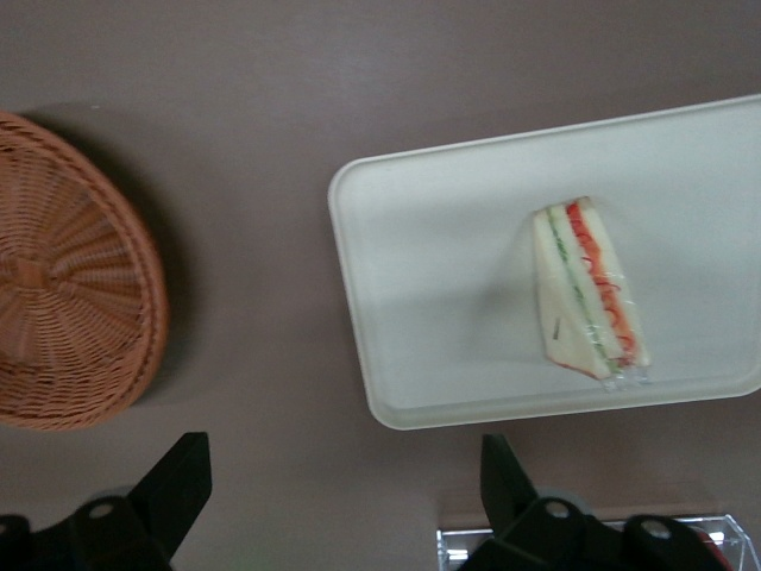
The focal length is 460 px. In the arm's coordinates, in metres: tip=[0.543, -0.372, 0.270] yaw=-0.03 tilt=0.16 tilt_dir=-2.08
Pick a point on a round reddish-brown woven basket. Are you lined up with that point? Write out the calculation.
Round reddish-brown woven basket: at (83, 296)
Going straight down, the gripper lands at: (390, 260)
Offset right in the picture ≈ -0.288 m
Offset up in the picture ≈ -0.033 m
Picture right, in the arm's axes = (cos(yaw), sin(yaw)) = (cos(-0.03), sin(-0.03)) = (1.000, -0.030)
Picture up, in the arm's axes = (-sin(yaw), cos(yaw)) = (0.030, 1.000)
Move = offset right × picture right + offset up × picture up = -0.288 × (1.000, -0.030) + (-0.033) × (0.030, 1.000) = (-0.289, -0.024) m
New position = tip + move = (0.543, -0.372) + (-0.289, -0.024) = (0.254, -0.396) m
Length of the move = √((-0.289)² + (-0.024)²) = 0.290 m
Lined up (within 0.02 m)? 0.290 ≥ 0.02, so no
